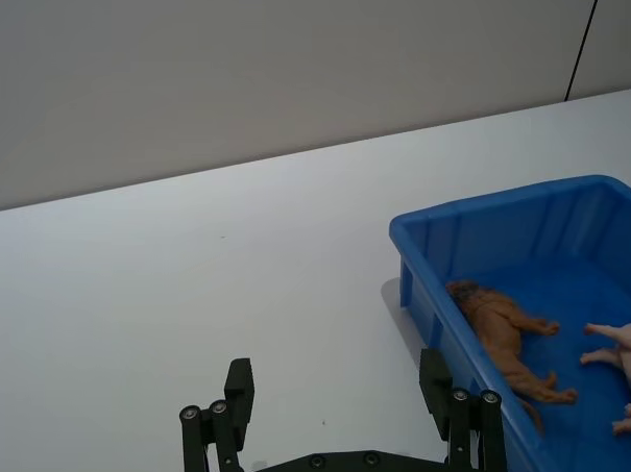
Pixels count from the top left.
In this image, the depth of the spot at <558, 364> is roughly 26.5cm.
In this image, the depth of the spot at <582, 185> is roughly 29.6cm.
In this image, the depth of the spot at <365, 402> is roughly 26.3cm.
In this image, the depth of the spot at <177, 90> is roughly 43.6cm.
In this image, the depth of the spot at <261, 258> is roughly 36.4cm.
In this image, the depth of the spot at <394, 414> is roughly 25.7cm.
